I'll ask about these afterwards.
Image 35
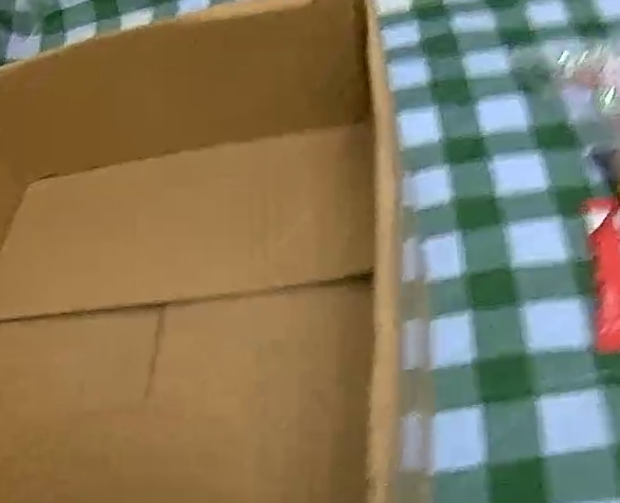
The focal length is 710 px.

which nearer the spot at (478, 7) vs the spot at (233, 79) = the spot at (233, 79)
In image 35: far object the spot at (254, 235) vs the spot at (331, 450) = the spot at (254, 235)
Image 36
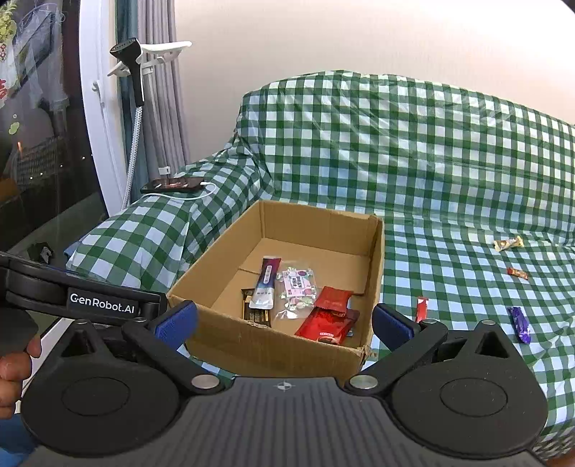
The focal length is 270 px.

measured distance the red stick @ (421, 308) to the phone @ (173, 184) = 629 millimeters
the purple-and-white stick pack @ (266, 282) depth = 490 millimeters
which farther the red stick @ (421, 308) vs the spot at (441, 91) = the spot at (441, 91)
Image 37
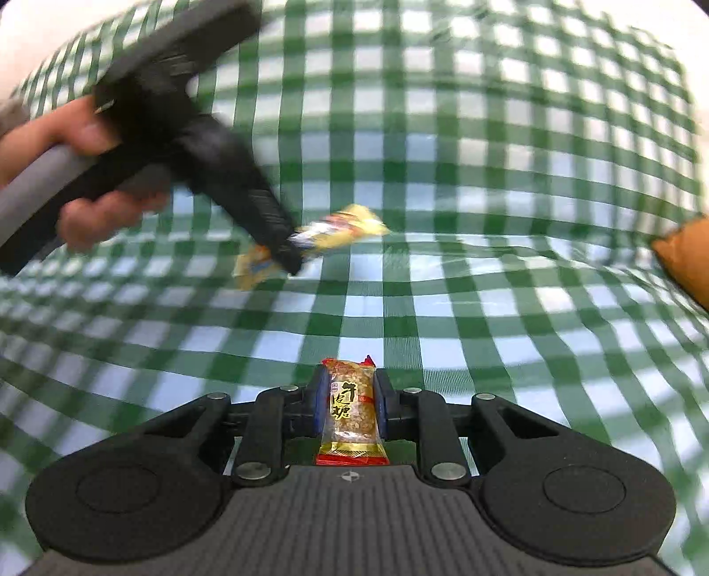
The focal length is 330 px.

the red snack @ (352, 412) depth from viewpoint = 113 millimeters
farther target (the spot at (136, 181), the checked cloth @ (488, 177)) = the checked cloth @ (488, 177)
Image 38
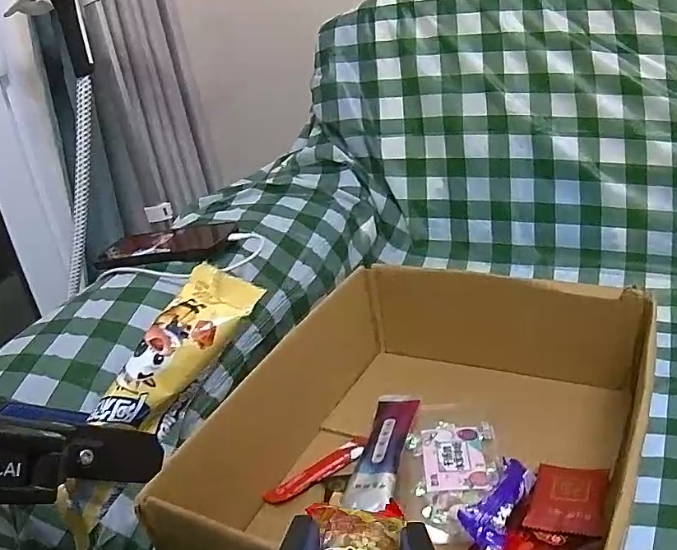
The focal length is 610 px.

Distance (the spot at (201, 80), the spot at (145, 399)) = 1148 millimeters
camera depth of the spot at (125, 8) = 1051 millimeters
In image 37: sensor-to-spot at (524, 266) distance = 306 millimeters
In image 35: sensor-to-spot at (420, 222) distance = 432 millimeters
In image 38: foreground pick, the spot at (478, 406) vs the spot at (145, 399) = the spot at (145, 399)
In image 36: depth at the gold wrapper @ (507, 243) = 602 millimeters
